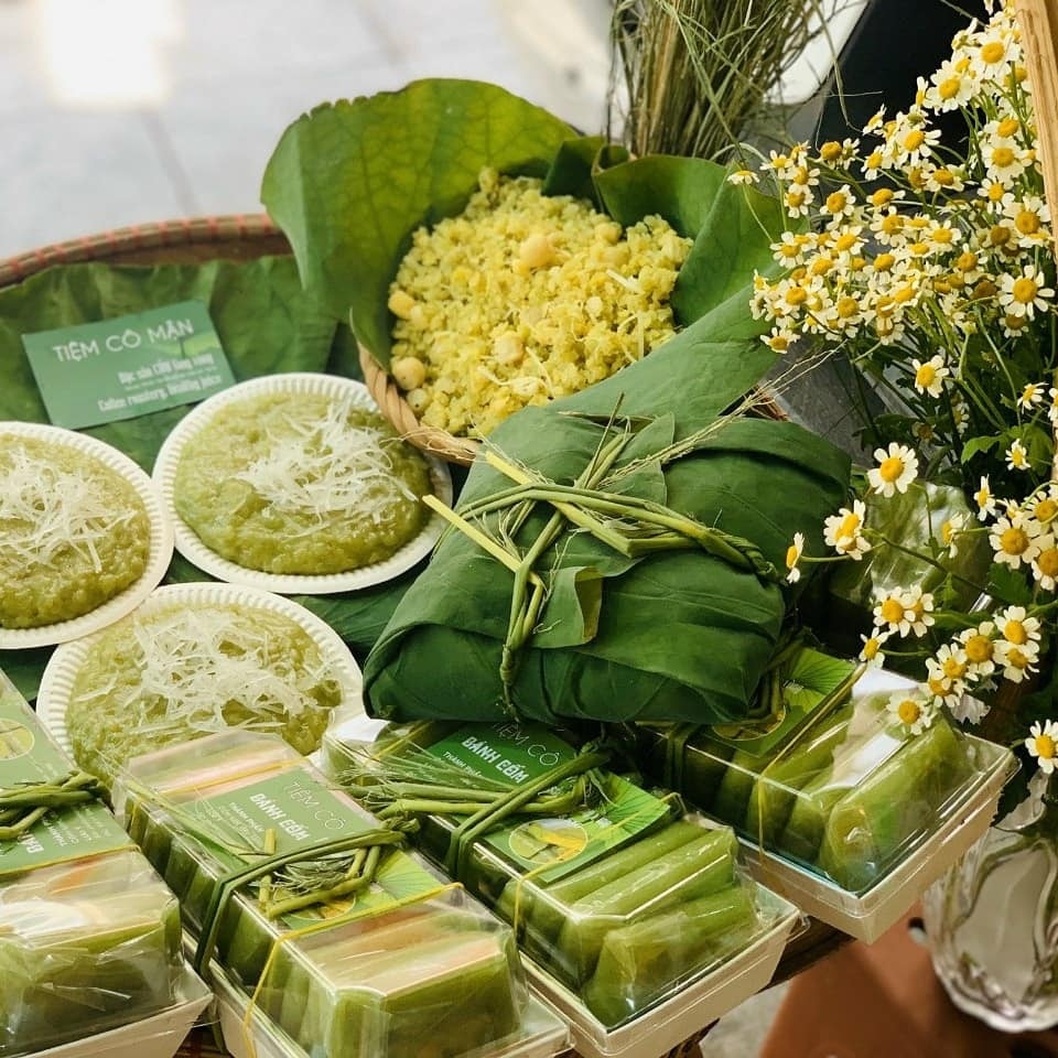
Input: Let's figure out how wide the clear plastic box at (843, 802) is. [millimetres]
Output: 88 mm
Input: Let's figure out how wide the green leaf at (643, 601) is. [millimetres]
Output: 185 mm
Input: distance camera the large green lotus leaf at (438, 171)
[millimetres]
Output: 978 mm
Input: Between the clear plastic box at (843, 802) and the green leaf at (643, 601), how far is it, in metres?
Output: 0.100 m
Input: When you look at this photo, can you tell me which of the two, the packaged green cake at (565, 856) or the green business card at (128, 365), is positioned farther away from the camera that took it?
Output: the green business card
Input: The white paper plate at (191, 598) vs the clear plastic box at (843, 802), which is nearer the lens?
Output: the clear plastic box
